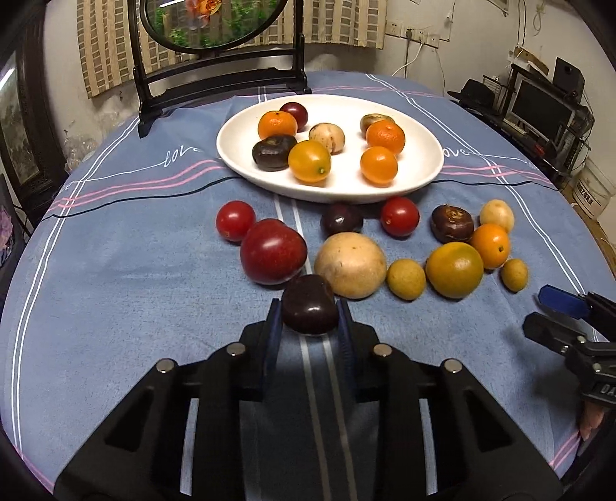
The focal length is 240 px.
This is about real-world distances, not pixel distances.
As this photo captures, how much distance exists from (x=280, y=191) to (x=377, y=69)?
3.886ft

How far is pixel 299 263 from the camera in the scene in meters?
0.139

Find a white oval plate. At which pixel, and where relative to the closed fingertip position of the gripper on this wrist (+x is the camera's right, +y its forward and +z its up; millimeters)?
(239,155), offset (-73, 104, 131)

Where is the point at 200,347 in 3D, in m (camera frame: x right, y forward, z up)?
(-0.065, 0.123, -0.062)

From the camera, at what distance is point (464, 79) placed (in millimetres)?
935

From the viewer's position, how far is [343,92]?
0.419 m

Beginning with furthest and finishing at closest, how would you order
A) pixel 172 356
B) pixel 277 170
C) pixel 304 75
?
pixel 304 75, pixel 277 170, pixel 172 356

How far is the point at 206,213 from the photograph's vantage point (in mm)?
195

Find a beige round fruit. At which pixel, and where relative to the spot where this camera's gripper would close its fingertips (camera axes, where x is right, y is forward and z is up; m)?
(351, 264), offset (0.025, 0.001, 0.023)

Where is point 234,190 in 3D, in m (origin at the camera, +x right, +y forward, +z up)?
(-0.066, 0.202, 0.048)

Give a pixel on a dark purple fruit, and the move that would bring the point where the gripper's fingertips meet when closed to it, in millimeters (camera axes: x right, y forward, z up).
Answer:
(308, 305), offset (1, -23, 7)

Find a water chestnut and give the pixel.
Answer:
(453,224)

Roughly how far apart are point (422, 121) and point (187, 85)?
0.470 metres

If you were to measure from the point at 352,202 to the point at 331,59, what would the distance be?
1100 mm

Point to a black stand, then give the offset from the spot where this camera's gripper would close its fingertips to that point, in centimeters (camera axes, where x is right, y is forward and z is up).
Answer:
(220,78), offset (-18.2, 24.9, 38.2)

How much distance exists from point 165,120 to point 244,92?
190 millimetres

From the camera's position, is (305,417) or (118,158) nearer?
(305,417)

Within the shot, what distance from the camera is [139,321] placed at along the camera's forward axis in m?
0.129

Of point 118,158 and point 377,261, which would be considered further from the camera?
point 118,158

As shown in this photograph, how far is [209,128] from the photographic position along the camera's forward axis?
304mm

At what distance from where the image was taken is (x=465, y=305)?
14.0 cm

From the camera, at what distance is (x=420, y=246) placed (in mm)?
178

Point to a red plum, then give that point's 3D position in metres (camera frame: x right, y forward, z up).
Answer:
(274,251), at (-0.019, 0.131, -0.004)
